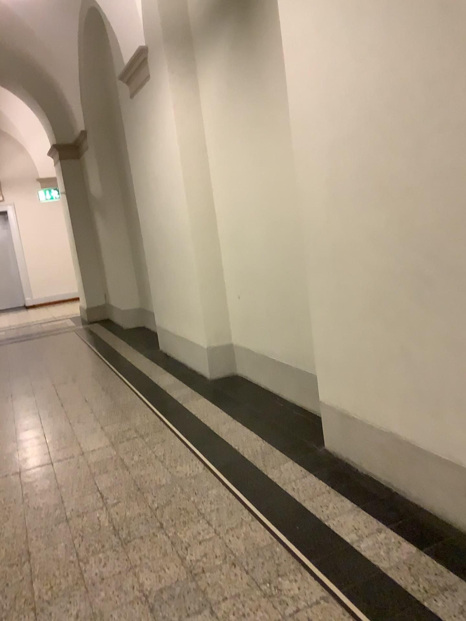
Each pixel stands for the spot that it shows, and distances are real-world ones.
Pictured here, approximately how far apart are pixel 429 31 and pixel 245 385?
3.16 meters

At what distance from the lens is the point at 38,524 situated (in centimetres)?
265

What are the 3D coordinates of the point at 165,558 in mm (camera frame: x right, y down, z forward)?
(-290, 1105, 2246)

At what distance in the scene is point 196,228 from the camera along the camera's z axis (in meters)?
4.60

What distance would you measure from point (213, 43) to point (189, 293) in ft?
6.87

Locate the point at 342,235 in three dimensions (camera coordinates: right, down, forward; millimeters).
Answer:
(548, -340, 2568)

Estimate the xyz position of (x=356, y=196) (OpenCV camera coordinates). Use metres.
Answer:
(0.58, -0.50, 2.41)

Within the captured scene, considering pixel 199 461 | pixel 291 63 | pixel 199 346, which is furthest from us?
pixel 199 346

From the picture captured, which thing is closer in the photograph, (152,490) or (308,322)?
(152,490)

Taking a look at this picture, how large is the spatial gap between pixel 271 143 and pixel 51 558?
2.74 metres

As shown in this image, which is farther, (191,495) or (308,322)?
(308,322)

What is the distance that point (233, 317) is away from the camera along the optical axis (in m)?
4.64

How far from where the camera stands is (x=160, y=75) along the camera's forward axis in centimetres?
445

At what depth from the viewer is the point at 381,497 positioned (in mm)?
2482

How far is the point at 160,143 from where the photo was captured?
4.71 m

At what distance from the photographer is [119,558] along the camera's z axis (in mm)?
2287

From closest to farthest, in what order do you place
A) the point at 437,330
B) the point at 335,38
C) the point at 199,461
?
the point at 437,330
the point at 335,38
the point at 199,461

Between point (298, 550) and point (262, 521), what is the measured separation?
281 mm

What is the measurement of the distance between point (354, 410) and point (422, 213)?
45.8 inches

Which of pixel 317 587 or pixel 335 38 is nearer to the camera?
pixel 317 587

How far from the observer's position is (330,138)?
2502 mm

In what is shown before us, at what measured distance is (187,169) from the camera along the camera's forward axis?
453cm

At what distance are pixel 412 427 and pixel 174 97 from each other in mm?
3328
